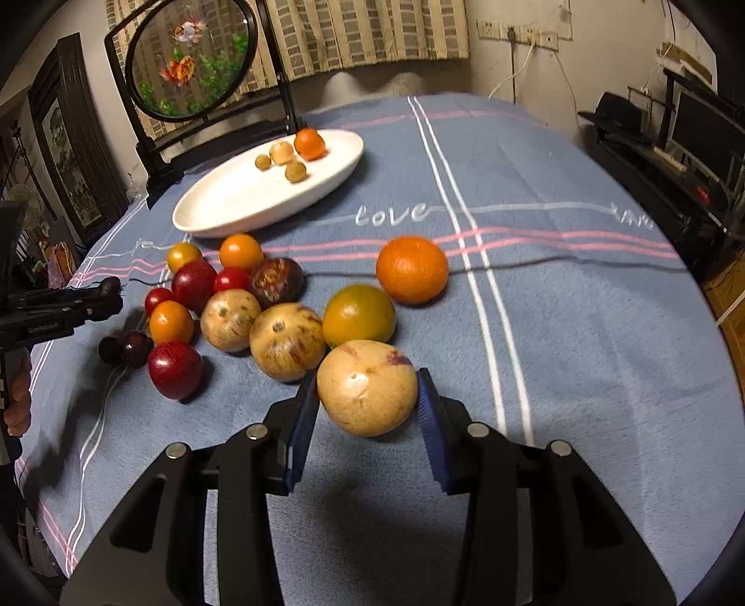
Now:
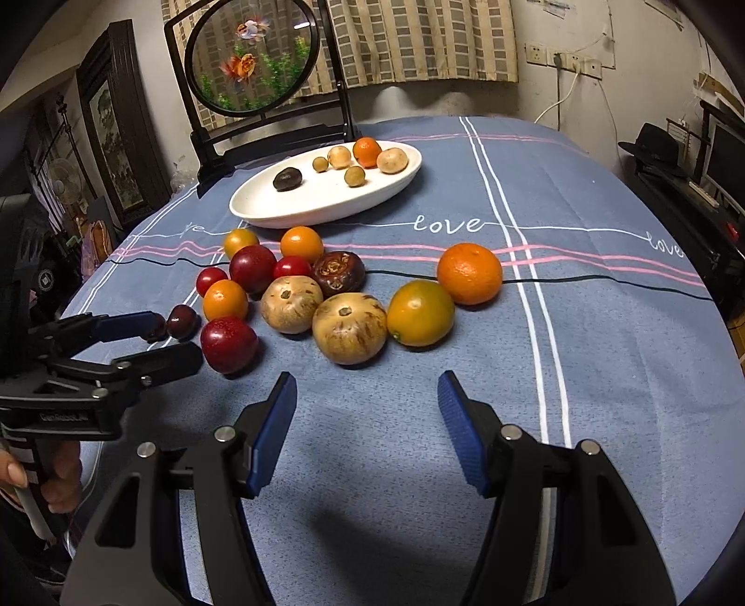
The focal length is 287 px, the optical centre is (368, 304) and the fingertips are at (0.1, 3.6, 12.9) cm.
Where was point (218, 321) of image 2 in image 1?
[161, 348]
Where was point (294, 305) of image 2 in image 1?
[231, 323]
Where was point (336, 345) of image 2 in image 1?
[272, 364]
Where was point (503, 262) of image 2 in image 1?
[451, 251]
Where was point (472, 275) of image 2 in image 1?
[412, 272]
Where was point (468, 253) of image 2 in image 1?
[407, 248]
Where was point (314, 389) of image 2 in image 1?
[259, 409]
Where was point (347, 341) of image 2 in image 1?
[281, 360]
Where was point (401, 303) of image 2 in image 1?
[334, 313]
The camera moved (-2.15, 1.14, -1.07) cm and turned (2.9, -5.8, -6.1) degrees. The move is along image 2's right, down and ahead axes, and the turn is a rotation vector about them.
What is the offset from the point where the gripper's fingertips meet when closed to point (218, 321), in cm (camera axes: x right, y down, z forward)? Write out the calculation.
Same point in image 1: (161, 348)
Lens distortion: too large to triangulate
Depth ≈ 17.0 cm
Right of the camera ≈ -9.9 cm
Down from the camera ≈ 1.1 cm
From the fingertips = (right, down, depth) - fingertips = (-9.9, 1.1, 17.0) - (0.1, 3.6, 12.9) = (-10.0, -2.5, 4.1) cm
Between the fingers? no
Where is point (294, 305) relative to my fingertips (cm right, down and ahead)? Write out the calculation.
Same point in image 1: (231, 323)
Lens distortion: too large to triangulate
Depth ≈ 17.9 cm
Right of the camera = (x - centre x) · depth / focal length = (294 - 368) · 17.9 / 287 = -4.6 cm
Down from the camera = (y - centre y) · depth / focal length = (305 - 304) · 17.9 / 287 = 0.1 cm
From the fingertips = (right, down, depth) - fingertips = (-4.6, 0.1, 17.9) - (0.1, 3.6, 12.9) = (-4.7, -3.5, 5.0) cm
Between the fingers? no
